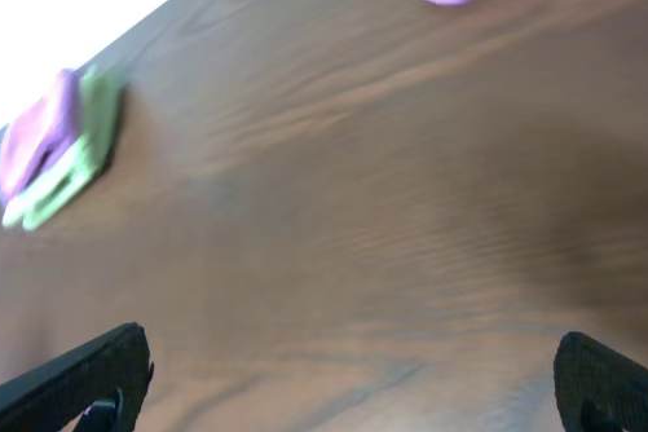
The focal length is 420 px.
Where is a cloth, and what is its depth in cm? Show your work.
Pixel: (35, 205)
Opposite edges: (29, 231), (117, 80)
Apparent size = √((117 - 29)² + (231 - 80)²) = 175 px
Physical size ≈ 23.4 cm
Distance = focal length · physical size / apparent size = 420 · 23.4 / 175 = 56.2 cm
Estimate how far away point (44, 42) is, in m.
0.703
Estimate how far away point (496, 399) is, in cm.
19.1
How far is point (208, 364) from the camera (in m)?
0.297
